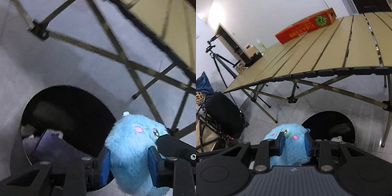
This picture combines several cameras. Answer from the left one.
* **larger camera distance the black round trash bin at (66,111) or pixel (113,81):** pixel (113,81)
* **depth to pixel (1,78) (m):** 0.619
* **depth to pixel (20,102) (m):** 0.621
* **the fluffy light-blue plush toy at (134,152) z distance from camera (m):** 0.134
